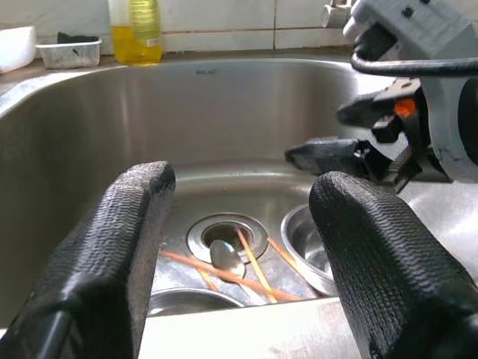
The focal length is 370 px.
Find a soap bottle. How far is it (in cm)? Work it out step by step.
Pixel: (132, 3)
Opposite edges: (109, 8), (157, 3)
Apparent size = √((157 - 109)² + (8 - 3)²) = 48 px
Real size ≈ 6.7 cm
Depth = focal length × real size / apparent size = 370 × 6.7 / 48 = 51.6 cm
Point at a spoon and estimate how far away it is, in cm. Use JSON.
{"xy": [225, 256], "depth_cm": 44.5}
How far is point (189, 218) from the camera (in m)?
0.526
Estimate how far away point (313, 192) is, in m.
0.109
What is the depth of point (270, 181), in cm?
58.3
